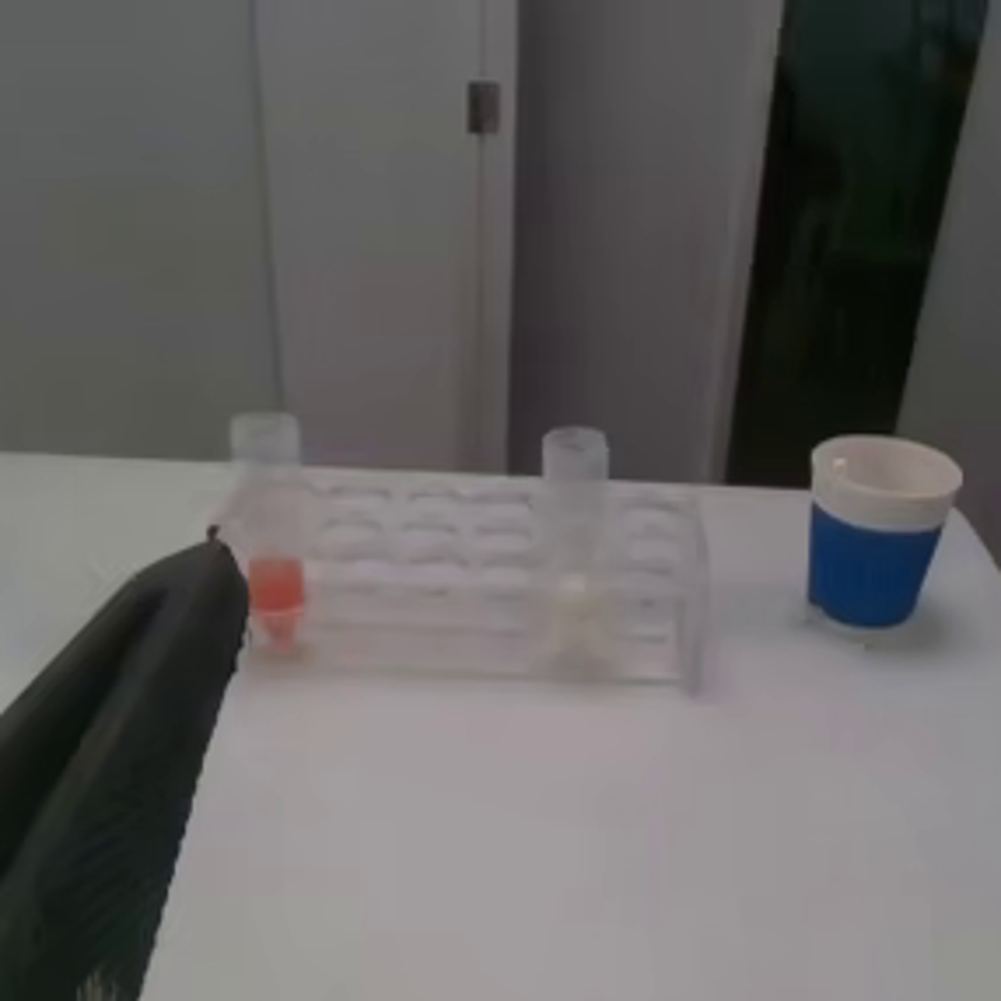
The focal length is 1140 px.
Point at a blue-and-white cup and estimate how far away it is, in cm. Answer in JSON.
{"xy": [883, 477], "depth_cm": 60.8}
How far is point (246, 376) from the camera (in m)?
1.49
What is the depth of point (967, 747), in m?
0.54
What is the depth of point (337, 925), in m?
0.43
